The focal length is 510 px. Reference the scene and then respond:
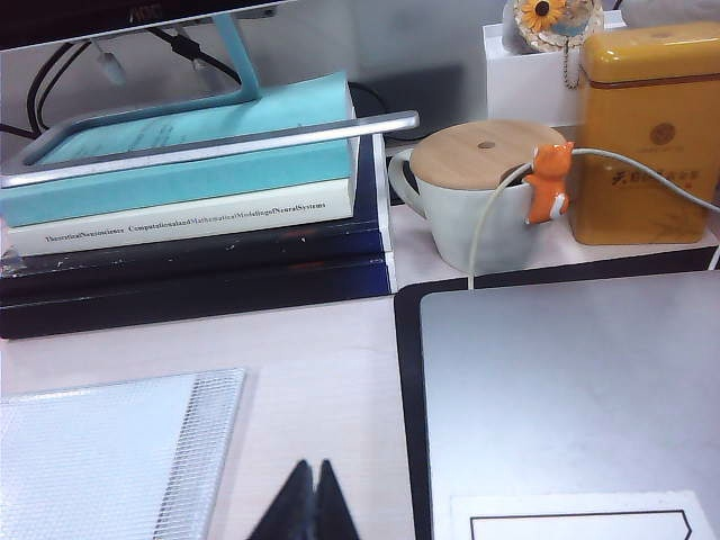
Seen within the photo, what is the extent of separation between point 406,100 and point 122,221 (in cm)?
32.8

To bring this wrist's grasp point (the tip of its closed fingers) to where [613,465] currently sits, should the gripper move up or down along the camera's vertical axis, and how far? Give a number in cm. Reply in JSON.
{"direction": "down", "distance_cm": 4.1}

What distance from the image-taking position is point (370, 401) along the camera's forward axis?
0.282m

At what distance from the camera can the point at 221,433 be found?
278 mm

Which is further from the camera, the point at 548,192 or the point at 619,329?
the point at 548,192

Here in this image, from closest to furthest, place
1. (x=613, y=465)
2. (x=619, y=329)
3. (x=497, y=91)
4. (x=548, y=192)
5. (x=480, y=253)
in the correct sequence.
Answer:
(x=613, y=465) < (x=619, y=329) < (x=548, y=192) < (x=480, y=253) < (x=497, y=91)

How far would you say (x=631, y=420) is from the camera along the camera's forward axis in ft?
0.722

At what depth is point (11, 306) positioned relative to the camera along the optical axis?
0.364m

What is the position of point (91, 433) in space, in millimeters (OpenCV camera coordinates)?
(-155, 93, 289)

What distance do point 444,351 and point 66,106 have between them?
0.479 metres

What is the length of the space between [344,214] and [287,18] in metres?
0.266

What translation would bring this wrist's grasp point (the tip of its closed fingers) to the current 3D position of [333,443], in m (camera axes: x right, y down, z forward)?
(-0.008, 0.053, 0.167)

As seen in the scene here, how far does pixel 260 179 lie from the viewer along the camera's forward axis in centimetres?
35.7

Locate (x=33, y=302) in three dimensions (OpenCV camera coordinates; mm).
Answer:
(-236, 24, 364)

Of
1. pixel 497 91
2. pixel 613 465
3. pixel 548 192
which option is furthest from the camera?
pixel 497 91

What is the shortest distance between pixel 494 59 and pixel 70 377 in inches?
14.34

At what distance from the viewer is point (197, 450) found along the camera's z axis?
0.270 metres

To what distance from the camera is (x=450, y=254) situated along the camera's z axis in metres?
0.368

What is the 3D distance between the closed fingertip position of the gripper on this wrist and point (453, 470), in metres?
0.134

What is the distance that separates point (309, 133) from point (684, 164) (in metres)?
0.245

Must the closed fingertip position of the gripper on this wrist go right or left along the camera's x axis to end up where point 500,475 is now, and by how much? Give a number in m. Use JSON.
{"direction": "right", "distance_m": 0.063}

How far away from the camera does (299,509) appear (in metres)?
0.081

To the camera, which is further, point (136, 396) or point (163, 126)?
point (163, 126)

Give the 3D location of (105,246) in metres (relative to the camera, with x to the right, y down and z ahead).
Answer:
(-0.188, -0.015, 0.371)

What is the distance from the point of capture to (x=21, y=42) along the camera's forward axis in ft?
1.171

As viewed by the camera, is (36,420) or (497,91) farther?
(497,91)

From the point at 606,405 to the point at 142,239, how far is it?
313mm
